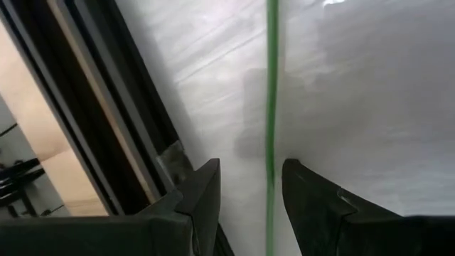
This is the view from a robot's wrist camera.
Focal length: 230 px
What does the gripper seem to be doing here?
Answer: Lining up to grasp something thin
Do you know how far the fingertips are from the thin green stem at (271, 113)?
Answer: 29 mm
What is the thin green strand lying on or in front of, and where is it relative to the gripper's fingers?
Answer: The green strand is against a pale, shiny surface, in line with the gap between the two dark fingers.
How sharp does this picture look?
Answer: Somewhat soft and blurry
